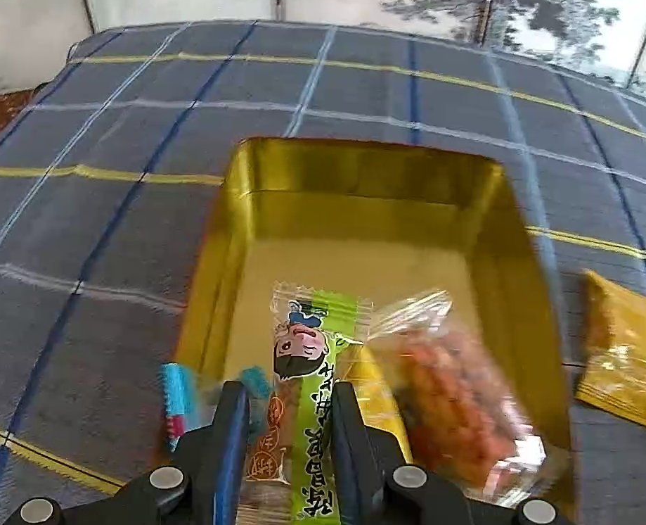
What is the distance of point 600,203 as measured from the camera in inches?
12.77

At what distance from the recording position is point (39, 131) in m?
0.363

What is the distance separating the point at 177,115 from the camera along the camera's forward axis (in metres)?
0.370

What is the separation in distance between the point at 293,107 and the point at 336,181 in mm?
129

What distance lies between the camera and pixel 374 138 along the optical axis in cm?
35.4

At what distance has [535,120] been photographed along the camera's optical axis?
1.302 feet

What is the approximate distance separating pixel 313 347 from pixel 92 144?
1.099 feet

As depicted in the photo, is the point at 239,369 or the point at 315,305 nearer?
the point at 315,305

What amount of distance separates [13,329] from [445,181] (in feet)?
0.996

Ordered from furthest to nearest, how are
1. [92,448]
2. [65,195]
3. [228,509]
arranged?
1. [65,195]
2. [92,448]
3. [228,509]

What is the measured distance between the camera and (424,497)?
6.9 centimetres

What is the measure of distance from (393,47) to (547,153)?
0.232 m

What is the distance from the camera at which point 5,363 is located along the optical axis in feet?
0.690

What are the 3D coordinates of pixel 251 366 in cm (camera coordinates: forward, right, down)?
(22.3, -3.8, 5.5)

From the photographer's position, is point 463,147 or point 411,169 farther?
point 463,147

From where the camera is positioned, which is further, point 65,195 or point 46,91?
point 46,91

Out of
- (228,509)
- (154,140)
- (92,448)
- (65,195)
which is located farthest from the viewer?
(154,140)

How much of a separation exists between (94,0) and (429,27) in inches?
32.84

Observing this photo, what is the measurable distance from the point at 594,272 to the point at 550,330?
10.5cm

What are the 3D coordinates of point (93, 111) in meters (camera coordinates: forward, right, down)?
(0.382, -0.232, -0.159)

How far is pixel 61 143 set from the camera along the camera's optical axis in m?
0.349

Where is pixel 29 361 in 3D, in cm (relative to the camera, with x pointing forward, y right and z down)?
(21.3, -17.6, 5.8)

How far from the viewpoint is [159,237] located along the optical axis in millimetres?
277
